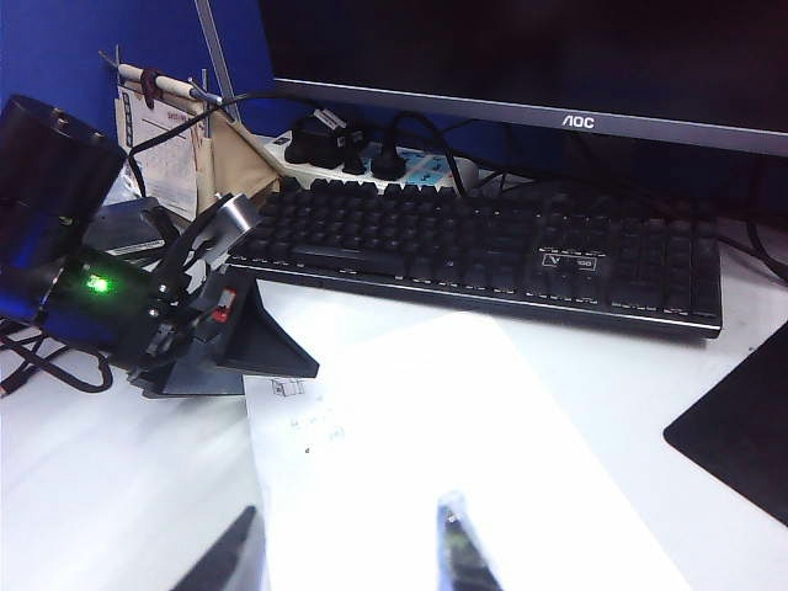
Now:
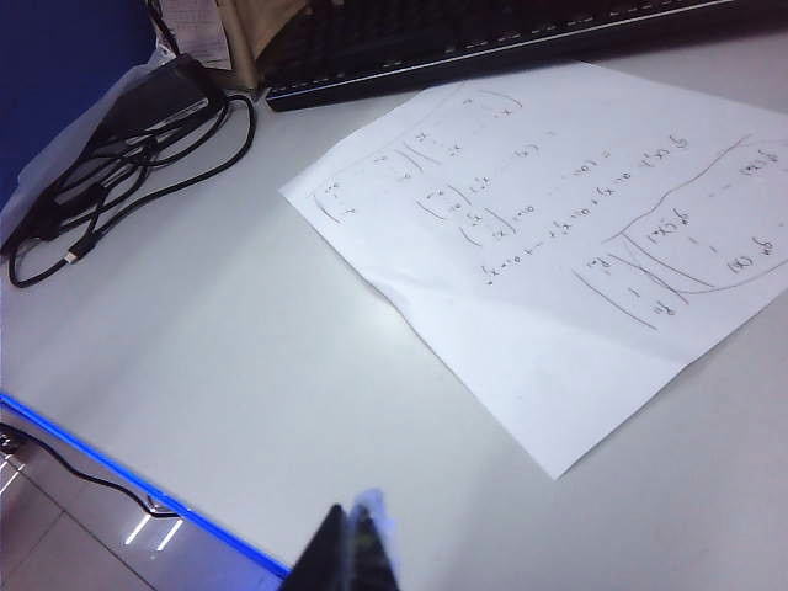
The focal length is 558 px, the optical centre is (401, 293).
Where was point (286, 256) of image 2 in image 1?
[232, 451]
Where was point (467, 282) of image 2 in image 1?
[395, 523]
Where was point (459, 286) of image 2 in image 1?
[389, 526]
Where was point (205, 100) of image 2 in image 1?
[161, 241]
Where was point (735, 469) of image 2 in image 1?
out of view
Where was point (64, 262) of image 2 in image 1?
out of view
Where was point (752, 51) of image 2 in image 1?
[624, 351]
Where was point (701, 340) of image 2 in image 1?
out of view
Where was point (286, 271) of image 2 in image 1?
[231, 469]
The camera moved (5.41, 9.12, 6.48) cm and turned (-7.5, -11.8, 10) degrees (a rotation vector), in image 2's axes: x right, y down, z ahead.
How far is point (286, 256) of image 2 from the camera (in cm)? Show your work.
Same point in image 1: (232, 451)
Lens distortion: small
With the camera's turn undone = (232, 451) rotated by (7.5, 11.8, -10) degrees = (376, 386)
Shift in y = 386 - 256 = 130 px
Pixels from centre = 386 - 293 = 93 px
Depth = (focal length · move down - pixels from centre · move ahead) / shift = (558 · 9.12 - 93 · 6.48) / 130 = (5088.96 - 602.64) / 130 = 4486.32 / 130 = 34.5 cm
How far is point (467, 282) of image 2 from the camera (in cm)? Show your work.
Same point in image 1: (395, 523)
Lens distortion: small
With the camera's turn undone = (395, 523) rotated by (7.5, 11.8, -10) degrees = (542, 434)
Shift in y = 434 - 282 = 152 px
Pixels from centre = 434 - 293 = 141 px
Depth = (focal length · move down - pixels from centre · move ahead) / shift = (558 · 9.12 - 141 · 6.48) / 152 = (5088.96 - 913.68) / 152 = 4175.28 / 152 = 27.5 cm
